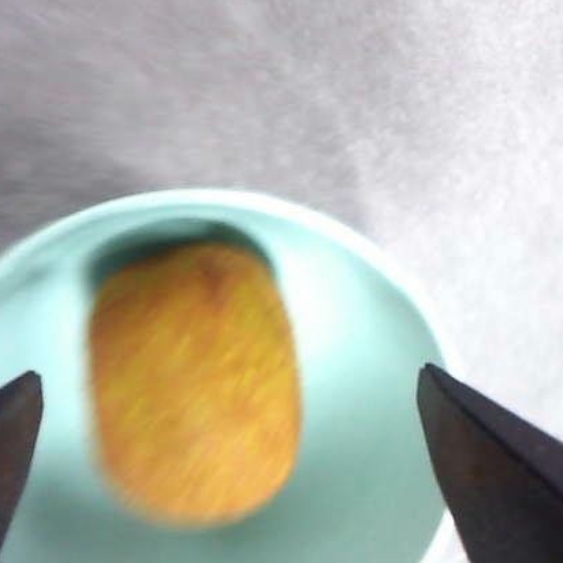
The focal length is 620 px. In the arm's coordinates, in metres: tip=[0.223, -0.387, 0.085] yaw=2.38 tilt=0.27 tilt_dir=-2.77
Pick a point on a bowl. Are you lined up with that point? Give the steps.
Bowl: pixel (373, 455)
Spot straight below the gripper: (227, 353)
Gap right in the picture ~ 0.051 m
Gap up in the picture ~ -0.047 m
Picture right, in the arm's axes = (cos(yaw), sin(yaw)) = (cos(2.38), sin(2.38)) = (-0.724, 0.690)
Picture up, in the arm's axes = (-sin(yaw), cos(yaw)) = (-0.690, -0.724)
Move = gap right * picture right + gap up * picture up = 0.051 * (-0.724, 0.690) + (-0.047) * (-0.690, -0.724) = (-0.004, 0.069) m
Target = tip + move = (0.223, -0.387) + (-0.004, 0.069) = (0.219, -0.318) m
Length of the move = sqrt((-0.004)**2 + 0.069**2) = 0.069 m
Lined up (within 0.02 m)? 0.069 >= 0.02, so no
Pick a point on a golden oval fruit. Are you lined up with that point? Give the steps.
Golden oval fruit: pixel (197, 379)
Spot straight below the gripper: (227, 353)
Gap right in the picture ~ -0.006 m
Gap up in the picture ~ -0.005 m
Picture right, in the arm's axes = (cos(yaw), sin(yaw)) = (cos(2.38), sin(2.38)) = (-0.724, 0.690)
Picture up, in the arm's axes = (-sin(yaw), cos(yaw)) = (-0.690, -0.724)
Move = gap right * picture right + gap up * picture up = -0.006 * (-0.724, 0.690) + (-0.005) * (-0.690, -0.724) = (0.008, -0.001) m
Target = tip + move = (0.223, -0.387) + (0.008, -0.001) = (0.231, -0.388) m
Length of the move = sqrt(0.008**2 + (-0.001)**2) = 0.008 m
Lined up (within 0.02 m)? 0.008 < 0.02, so yes
